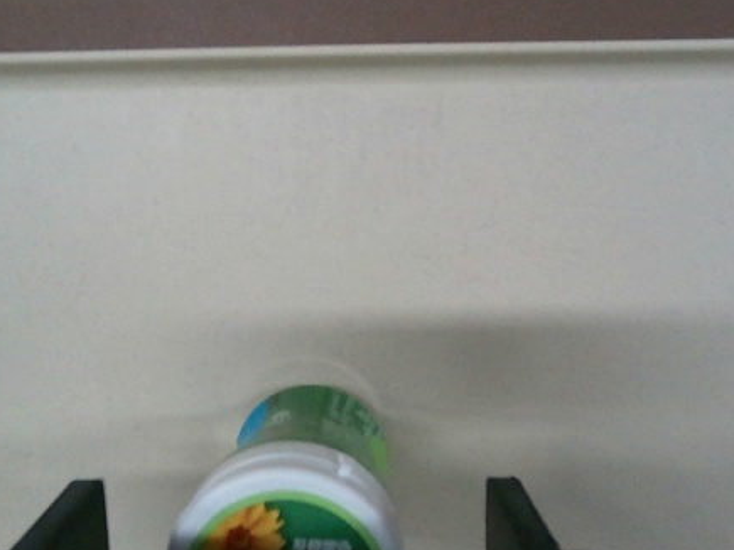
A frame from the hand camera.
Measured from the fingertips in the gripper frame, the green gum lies 0.1cm left, 0.8cm down and 1.4cm back.
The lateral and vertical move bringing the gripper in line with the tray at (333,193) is 0.7cm right and 6.7cm up.
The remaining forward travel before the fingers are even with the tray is 7.6cm.
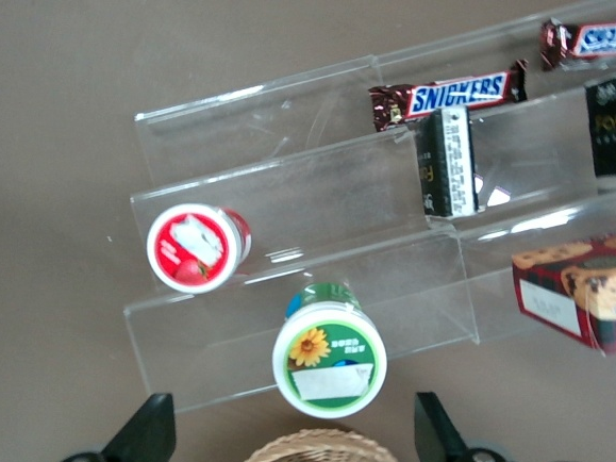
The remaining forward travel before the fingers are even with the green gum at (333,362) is 3.8cm.
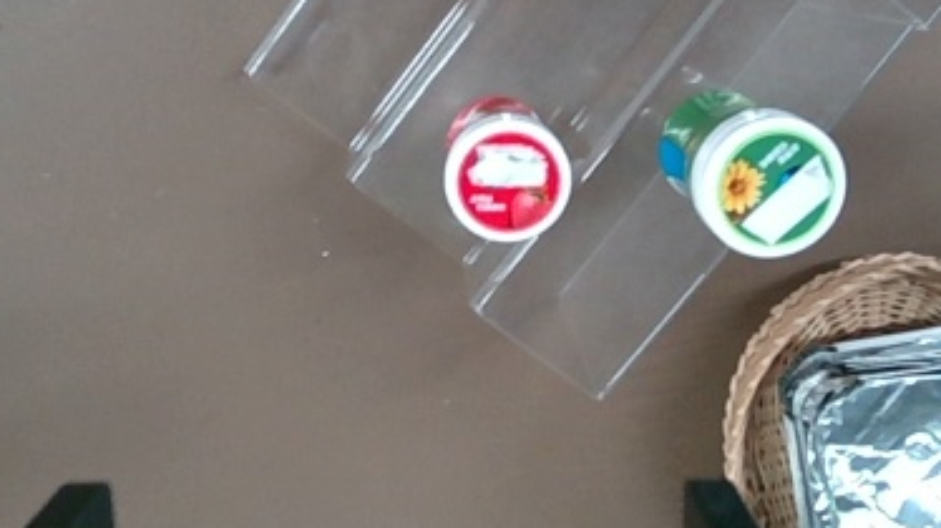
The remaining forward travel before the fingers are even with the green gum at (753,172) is 20.7cm.
